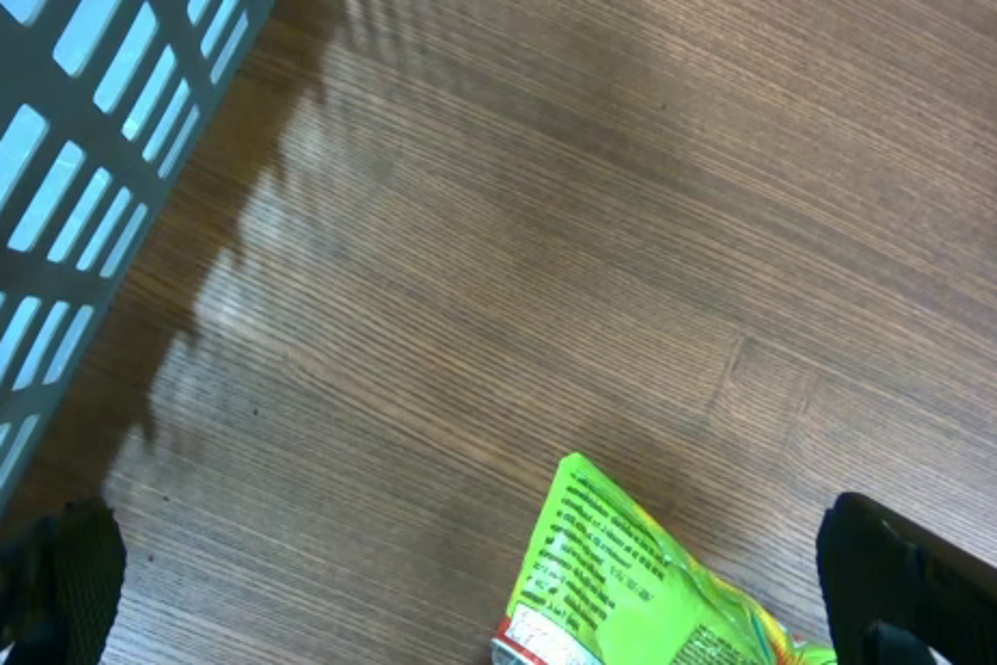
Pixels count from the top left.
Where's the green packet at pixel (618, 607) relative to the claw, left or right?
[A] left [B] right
[B]
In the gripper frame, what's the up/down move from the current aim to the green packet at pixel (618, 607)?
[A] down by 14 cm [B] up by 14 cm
[A]
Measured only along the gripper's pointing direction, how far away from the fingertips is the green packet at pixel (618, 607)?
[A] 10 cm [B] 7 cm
[A]
